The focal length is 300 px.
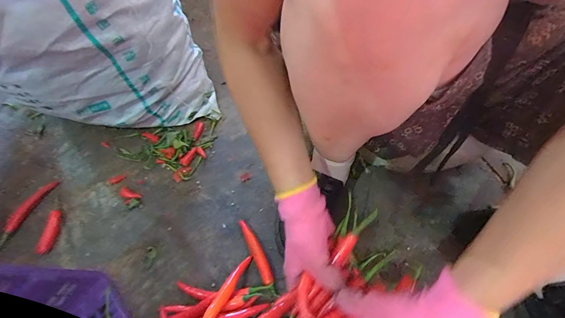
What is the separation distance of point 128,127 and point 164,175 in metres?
0.140

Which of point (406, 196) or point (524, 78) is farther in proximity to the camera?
point (406, 196)

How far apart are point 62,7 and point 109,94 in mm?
164

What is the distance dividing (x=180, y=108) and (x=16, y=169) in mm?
355

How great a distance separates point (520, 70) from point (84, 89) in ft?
2.137

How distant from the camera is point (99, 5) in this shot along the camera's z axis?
45.0 centimetres

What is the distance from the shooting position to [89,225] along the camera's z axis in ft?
1.840

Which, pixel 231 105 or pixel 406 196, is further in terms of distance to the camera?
pixel 231 105

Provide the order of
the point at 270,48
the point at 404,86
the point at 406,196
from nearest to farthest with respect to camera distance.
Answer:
1. the point at 404,86
2. the point at 270,48
3. the point at 406,196

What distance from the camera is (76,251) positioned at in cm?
52.9

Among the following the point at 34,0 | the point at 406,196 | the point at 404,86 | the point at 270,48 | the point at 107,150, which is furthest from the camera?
the point at 107,150

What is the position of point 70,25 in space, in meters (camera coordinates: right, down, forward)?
(-0.307, -0.192, 0.442)

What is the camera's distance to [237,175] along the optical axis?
58.7cm

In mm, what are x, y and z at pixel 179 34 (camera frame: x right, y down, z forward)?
(-207, -250, 615)

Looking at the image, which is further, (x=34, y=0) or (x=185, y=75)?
(x=185, y=75)

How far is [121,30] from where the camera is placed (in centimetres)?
48.8

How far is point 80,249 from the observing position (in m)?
0.532

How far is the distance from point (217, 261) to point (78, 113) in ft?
1.297

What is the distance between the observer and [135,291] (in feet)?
1.581

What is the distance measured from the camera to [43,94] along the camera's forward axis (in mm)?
527

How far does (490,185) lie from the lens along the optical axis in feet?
1.817

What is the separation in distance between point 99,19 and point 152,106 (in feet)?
0.604

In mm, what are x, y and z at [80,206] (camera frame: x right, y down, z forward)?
(-389, 92, 583)
